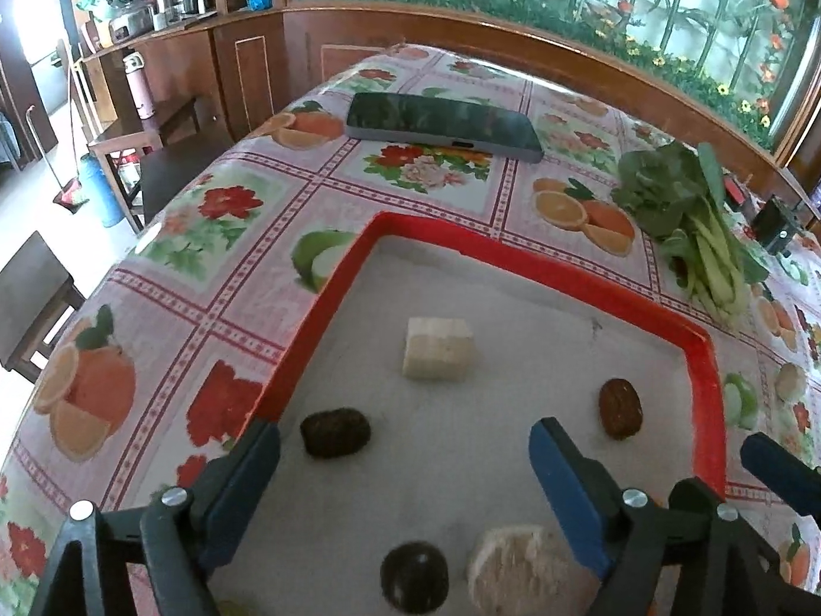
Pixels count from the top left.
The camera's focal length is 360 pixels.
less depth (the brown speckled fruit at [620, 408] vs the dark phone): the brown speckled fruit
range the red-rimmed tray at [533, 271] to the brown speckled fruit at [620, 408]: 79 millimetres
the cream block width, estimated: 28 millimetres
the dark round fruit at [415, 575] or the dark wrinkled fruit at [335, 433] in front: the dark round fruit
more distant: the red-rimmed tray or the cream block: the red-rimmed tray
